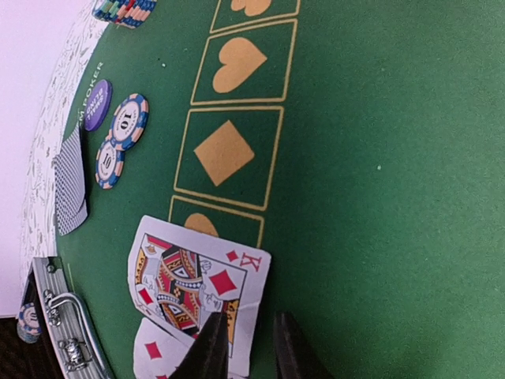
What move in the plane perpendicular to the gripper's axis makes the tool tip face the purple disc head-on?
12.9 centimeters to the left, then 6.7 centimeters up
Is the robot's tool lined up with the card at pixel [188, 274], allowing 1 centimeter of error?
no
I need the approach-axis distance from the fingertips to the card at pixel [188, 274].
2.8 centimeters
Going 7 centimeters along the direction the fingers point: short of the purple disc still?
yes
